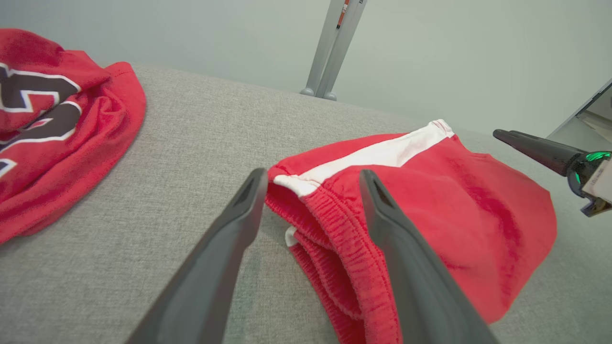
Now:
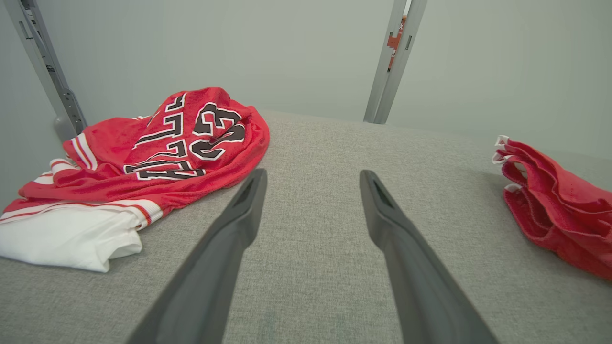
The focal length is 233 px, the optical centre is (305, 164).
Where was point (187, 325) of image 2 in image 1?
on the gripper
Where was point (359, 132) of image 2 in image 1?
[292, 112]
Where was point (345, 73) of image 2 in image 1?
[285, 24]
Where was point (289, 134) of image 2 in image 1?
[183, 113]
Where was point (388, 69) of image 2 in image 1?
[337, 26]
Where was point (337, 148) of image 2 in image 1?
[256, 140]
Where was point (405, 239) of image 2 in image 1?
on the gripper
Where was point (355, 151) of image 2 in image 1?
[283, 145]
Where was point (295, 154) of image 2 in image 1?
[183, 152]
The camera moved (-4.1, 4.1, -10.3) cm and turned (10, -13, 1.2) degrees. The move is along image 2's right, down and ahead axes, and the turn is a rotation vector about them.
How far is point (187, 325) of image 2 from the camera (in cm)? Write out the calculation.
Same point in image 1: it moves with the camera, so can't triangulate
Estimated depth: about 5.3 cm
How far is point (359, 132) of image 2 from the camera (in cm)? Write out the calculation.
Same point in image 1: (292, 112)
Lens distortion: small
Corrected for the turn = (292, 112) rotated by (-10, 13, -1.2) degrees = (344, 153)
Shift in y = 153 - 132 = 21 px
Pixels from centre = 153 - 164 = -11 px
Depth = (focal length * move down - pixels from centre * move ahead) / shift = (233 * 4.1 - (-11) * (-10.3)) / 21 = (955.3 - 113.3) / 21 = 842 / 21 = 40.1 cm
